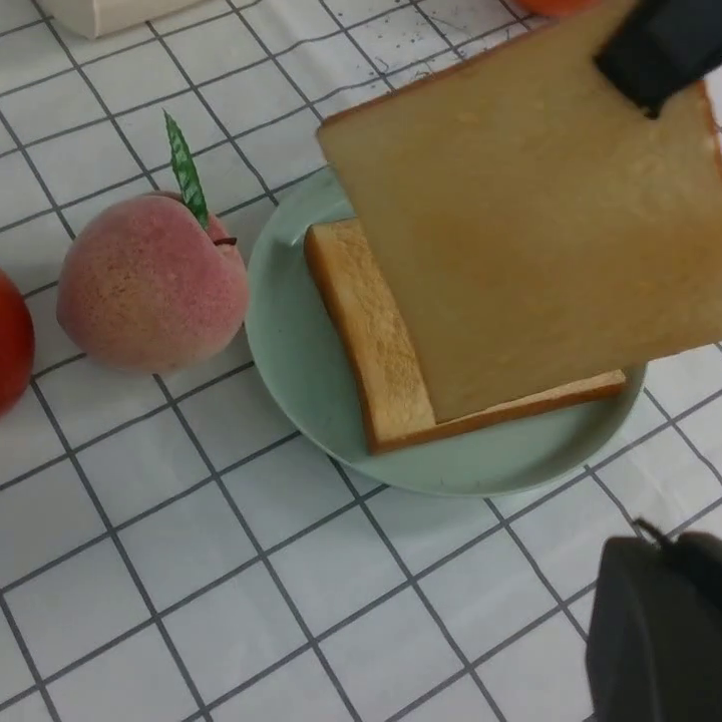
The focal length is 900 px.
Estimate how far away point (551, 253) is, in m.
0.286
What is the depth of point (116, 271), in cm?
35.3
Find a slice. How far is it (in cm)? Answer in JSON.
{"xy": [546, 204], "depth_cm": 28.1}
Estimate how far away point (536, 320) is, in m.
0.294
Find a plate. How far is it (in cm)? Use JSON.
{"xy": [509, 457], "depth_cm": 40.8}
